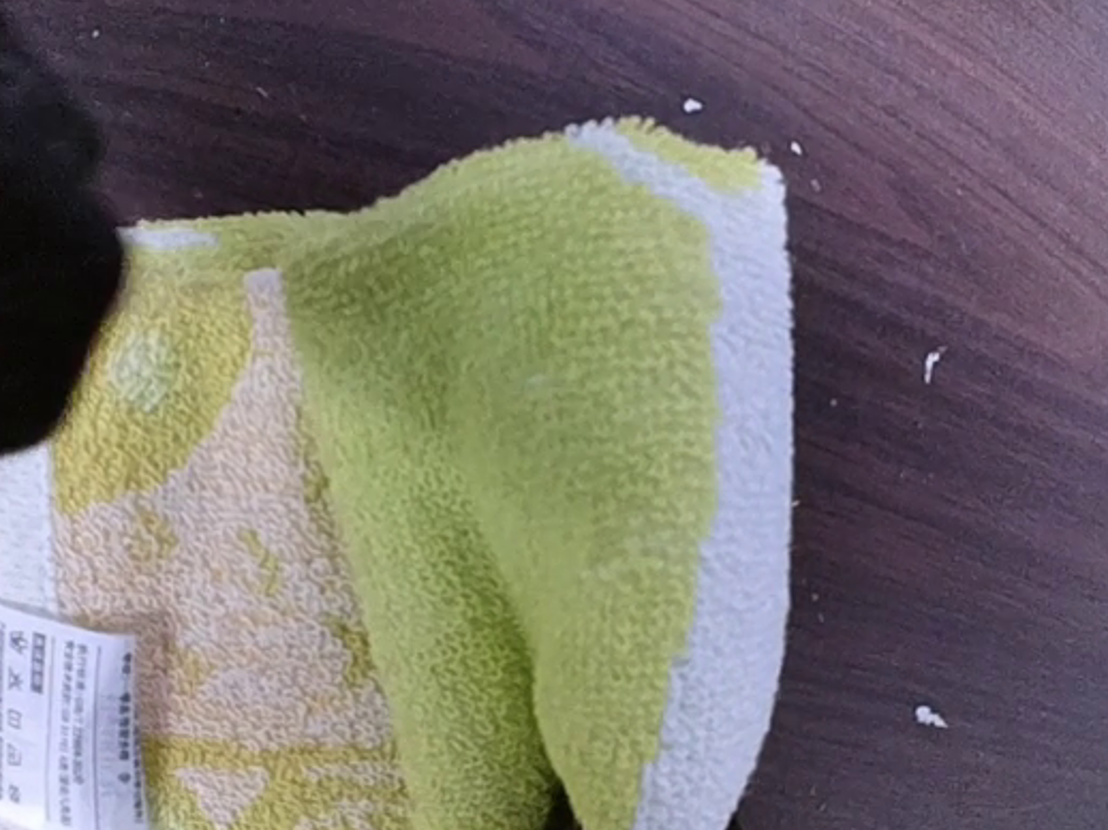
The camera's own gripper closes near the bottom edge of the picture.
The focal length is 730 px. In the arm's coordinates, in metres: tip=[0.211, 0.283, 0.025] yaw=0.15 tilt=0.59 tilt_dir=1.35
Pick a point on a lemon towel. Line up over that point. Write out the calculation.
Lemon towel: pixel (418, 473)
Where the gripper would land: (642, 809)
Gap right in the image ≈ -0.028 m
Gap up in the image ≈ 0.047 m
Image right, in the arm's axes = (cos(yaw), sin(yaw)) = (cos(0.15), sin(0.15)) = (0.989, 0.149)
Image up, in the arm's axes = (-sin(yaw), cos(yaw)) = (-0.149, 0.989)
Move = gap right × image right + gap up × image up = -0.028 × (0.989, 0.149) + 0.047 × (-0.149, 0.989) = (-0.035, 0.042) m
Goal = tip + move = (0.211, 0.283) + (-0.035, 0.042) = (0.176, 0.325) m
Distance to move = √((-0.035)² + 0.042²) = 0.055 m
Lined up before moving (within 0.02 m)? 0.055 ≥ 0.02, so no
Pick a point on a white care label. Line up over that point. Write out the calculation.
White care label: pixel (37, 692)
Where the gripper would land: (642, 809)
Gap right in the image ≈ -0.085 m
Gap up in the image ≈ 0.016 m
Image right, in the arm's axes = (cos(yaw), sin(yaw)) = (cos(0.15), sin(0.15)) = (0.989, 0.149)
Image up, in the arm's axes = (-sin(yaw), cos(yaw)) = (-0.149, 0.989)
Move = gap right × image right + gap up × image up = -0.085 × (0.989, 0.149) + 0.016 × (-0.149, 0.989) = (-0.086, 0.003) m
Goal = tip + move = (0.211, 0.283) + (-0.086, 0.003) = (0.125, 0.286) m
Distance to move = √((-0.086)² + 0.003²) = 0.086 m
Lined up before moving (within 0.02 m)? 0.086 ≥ 0.02, so no
